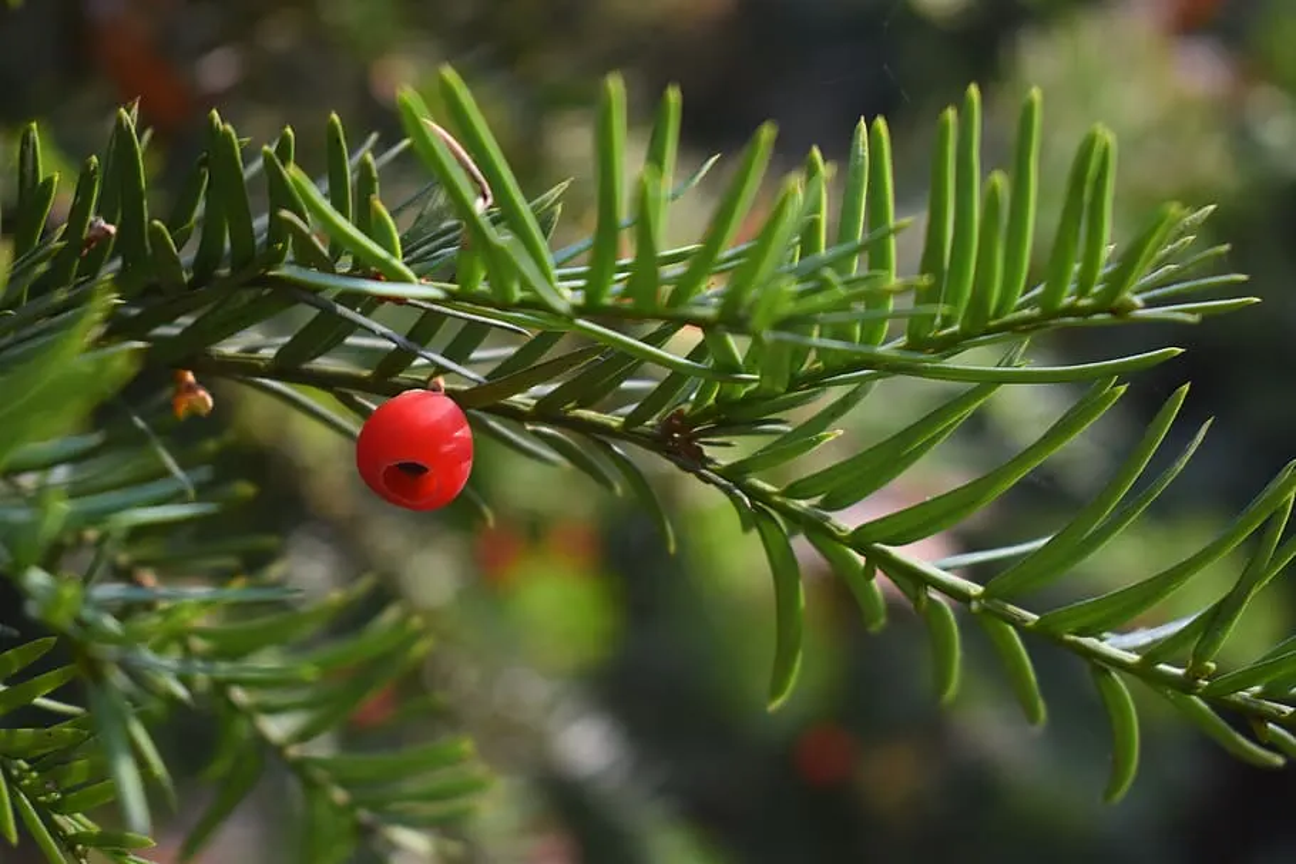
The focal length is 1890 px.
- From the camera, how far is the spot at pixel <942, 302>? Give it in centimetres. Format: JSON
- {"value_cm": 17.0}
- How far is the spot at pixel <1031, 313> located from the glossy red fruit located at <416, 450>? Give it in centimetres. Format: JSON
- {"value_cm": 5.5}
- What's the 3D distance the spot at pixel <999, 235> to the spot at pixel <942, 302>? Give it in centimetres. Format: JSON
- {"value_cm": 1.1}
